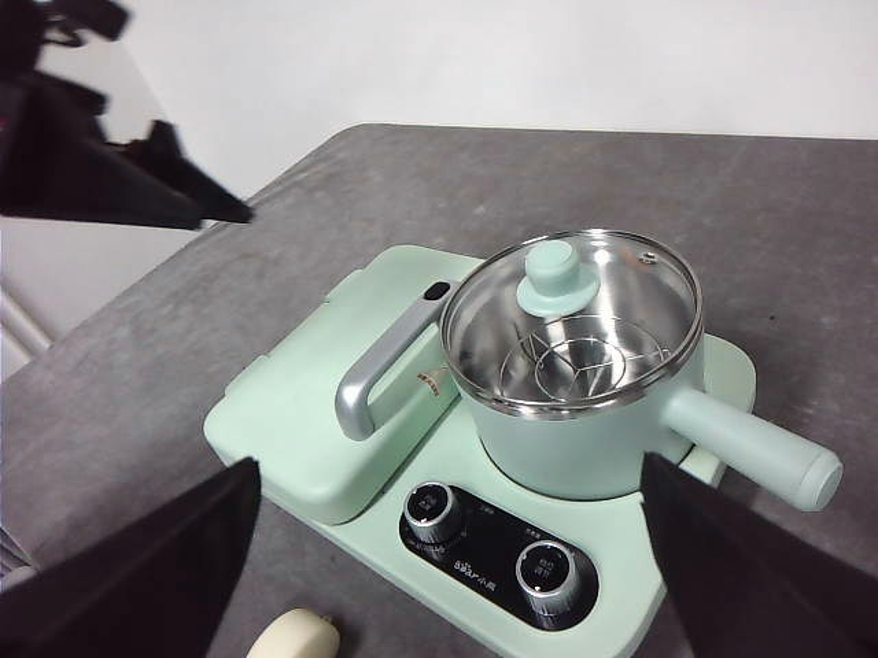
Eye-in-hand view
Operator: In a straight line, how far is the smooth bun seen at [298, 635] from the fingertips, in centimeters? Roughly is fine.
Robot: The separation between the fingertips and the smooth bun seen at [298, 635] measures 32cm.
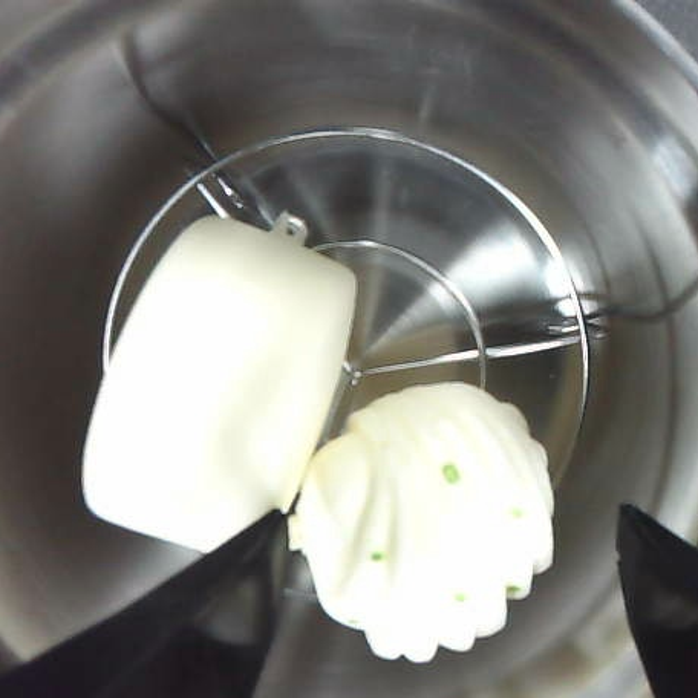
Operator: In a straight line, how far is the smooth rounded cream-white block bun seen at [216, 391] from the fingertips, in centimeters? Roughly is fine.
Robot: The separation between the fingertips and the smooth rounded cream-white block bun seen at [216, 391] measures 5cm.
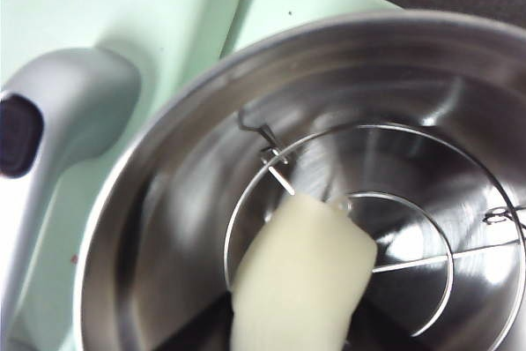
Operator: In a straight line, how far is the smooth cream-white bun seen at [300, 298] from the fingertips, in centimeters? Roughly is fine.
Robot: The separation between the fingertips and the smooth cream-white bun seen at [300, 298] measures 2cm.
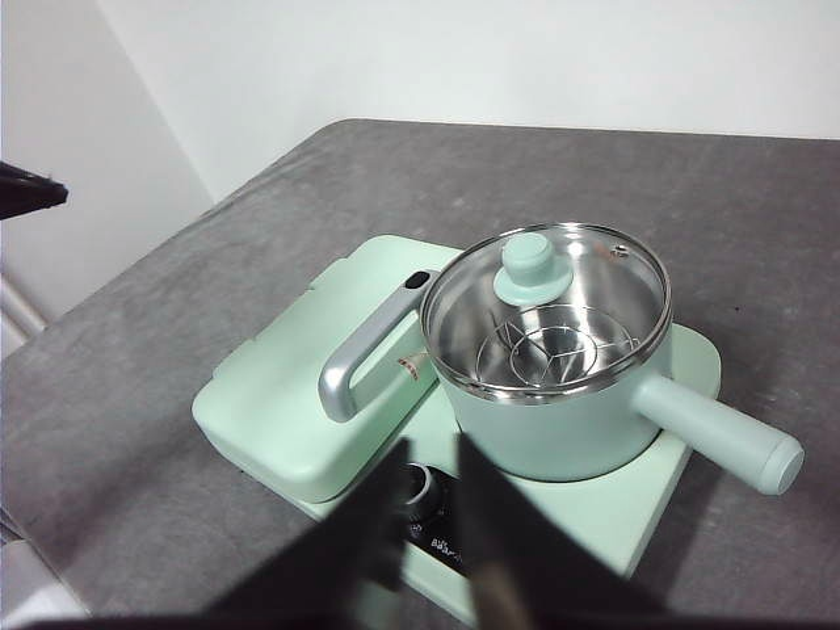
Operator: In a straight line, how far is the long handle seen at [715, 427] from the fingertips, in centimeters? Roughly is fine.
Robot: The separation between the fingertips and the long handle seen at [715, 427] measures 24cm.
